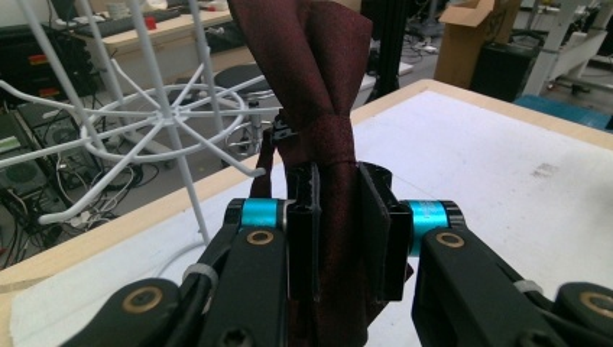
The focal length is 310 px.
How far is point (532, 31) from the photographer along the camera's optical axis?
10.639 ft

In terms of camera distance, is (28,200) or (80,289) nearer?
(80,289)

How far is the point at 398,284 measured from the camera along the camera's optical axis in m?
0.082

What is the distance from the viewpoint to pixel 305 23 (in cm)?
10.6

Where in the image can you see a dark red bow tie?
[323,109]

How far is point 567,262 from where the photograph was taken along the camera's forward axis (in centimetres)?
35.2

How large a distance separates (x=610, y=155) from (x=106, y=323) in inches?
27.93

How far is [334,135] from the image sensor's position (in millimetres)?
100

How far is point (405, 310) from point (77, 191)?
1.540 meters

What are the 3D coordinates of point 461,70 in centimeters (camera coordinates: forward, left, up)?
(222.6, -110.7, 73.9)

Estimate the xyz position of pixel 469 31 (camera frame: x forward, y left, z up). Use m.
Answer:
(2.077, -1.083, 0.951)

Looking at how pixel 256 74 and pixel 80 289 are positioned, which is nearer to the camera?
pixel 80 289

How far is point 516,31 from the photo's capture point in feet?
10.771

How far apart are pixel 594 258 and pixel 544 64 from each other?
6.514 feet

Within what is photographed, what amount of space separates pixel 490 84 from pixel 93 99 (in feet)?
9.118

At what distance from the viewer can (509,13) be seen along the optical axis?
221.9 centimetres

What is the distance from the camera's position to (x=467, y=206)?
425mm

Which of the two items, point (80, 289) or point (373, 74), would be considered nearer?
point (80, 289)
